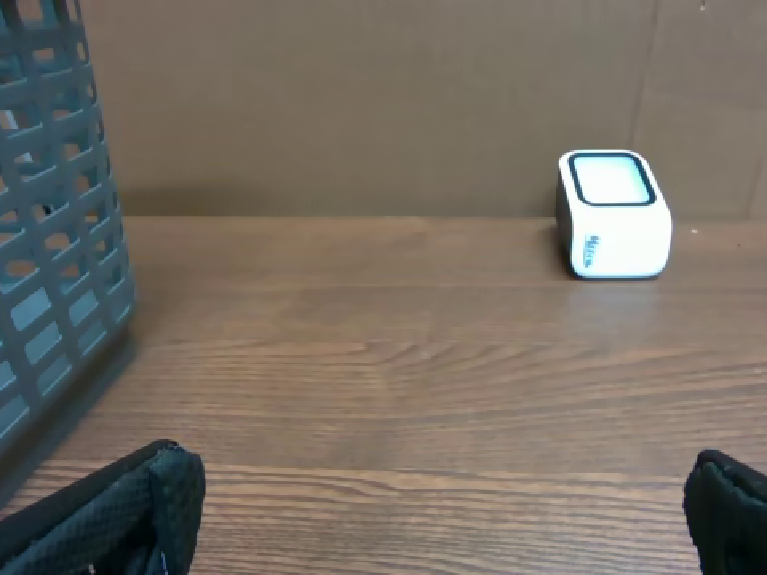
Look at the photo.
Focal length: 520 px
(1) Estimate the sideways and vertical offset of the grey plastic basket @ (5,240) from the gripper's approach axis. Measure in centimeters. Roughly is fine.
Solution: left 23cm and down 2cm
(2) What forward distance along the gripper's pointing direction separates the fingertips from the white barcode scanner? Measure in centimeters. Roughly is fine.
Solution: 37cm
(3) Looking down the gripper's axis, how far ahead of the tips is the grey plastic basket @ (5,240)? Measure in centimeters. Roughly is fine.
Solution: 18cm
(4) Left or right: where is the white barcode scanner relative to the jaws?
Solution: right
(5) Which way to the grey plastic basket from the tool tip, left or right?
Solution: left
